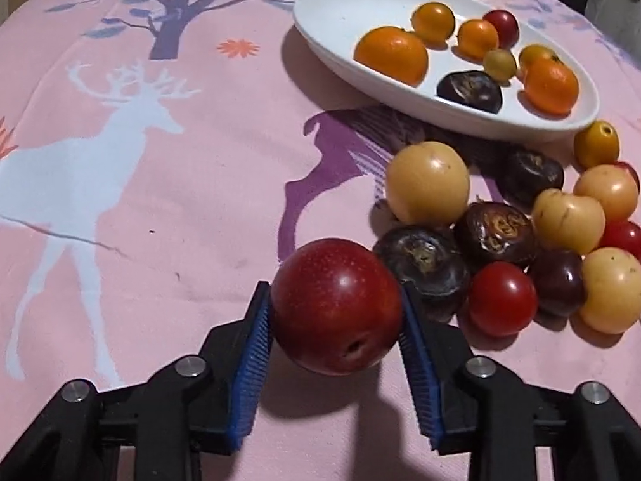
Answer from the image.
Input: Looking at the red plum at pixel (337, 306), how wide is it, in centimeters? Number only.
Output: 3.4
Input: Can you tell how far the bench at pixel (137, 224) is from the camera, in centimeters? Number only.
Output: 16.3
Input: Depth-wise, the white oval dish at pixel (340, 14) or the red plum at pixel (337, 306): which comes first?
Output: red plum
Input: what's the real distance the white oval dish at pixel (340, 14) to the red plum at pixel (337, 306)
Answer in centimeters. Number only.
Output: 30.1
